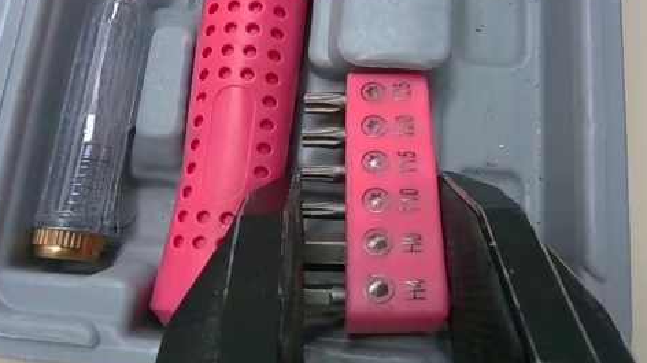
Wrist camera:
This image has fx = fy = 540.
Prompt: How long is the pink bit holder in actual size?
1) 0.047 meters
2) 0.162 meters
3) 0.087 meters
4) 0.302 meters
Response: 1

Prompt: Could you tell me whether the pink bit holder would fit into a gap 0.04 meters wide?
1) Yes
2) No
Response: 1

